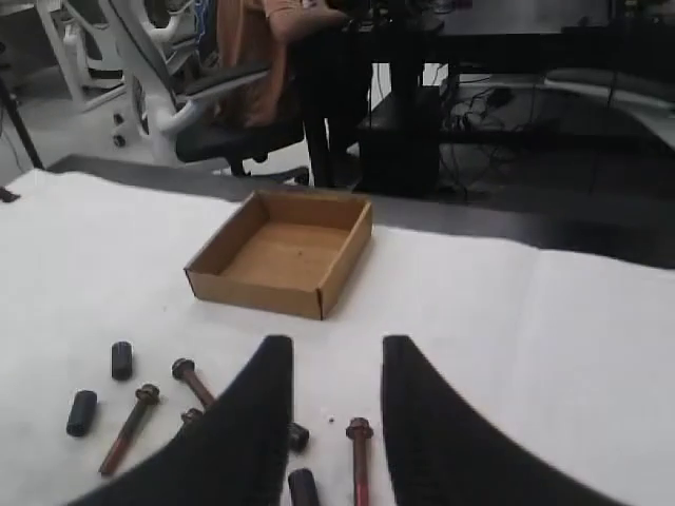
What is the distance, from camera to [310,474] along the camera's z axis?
0.36 metres

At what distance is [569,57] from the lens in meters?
1.18

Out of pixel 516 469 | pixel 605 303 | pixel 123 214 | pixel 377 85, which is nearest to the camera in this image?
pixel 516 469

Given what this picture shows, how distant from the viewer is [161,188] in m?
0.78

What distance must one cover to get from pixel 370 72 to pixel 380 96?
0.19 meters

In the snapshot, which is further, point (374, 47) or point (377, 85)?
point (377, 85)

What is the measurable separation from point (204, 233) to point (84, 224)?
18.5 centimetres

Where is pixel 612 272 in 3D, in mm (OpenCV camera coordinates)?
(263, 41, 499)

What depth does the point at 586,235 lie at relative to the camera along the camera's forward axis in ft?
1.82

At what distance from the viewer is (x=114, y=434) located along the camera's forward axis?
1.377 feet

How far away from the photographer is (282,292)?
491mm

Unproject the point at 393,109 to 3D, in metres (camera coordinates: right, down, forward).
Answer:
(0.204, -0.440, 1.882)

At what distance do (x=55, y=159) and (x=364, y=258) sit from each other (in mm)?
2850

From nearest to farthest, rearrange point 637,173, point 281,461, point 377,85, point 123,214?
point 281,461, point 123,214, point 637,173, point 377,85

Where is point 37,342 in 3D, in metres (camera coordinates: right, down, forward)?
(-0.302, 0.113, 0.524)

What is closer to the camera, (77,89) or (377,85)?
(377,85)

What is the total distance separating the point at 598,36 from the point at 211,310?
103.7cm

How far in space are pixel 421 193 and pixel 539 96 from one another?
982mm

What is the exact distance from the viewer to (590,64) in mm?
1159

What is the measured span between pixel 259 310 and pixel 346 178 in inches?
63.60

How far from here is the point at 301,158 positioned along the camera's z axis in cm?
233.3

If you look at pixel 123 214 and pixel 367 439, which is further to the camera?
pixel 123 214

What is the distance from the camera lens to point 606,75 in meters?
1.10
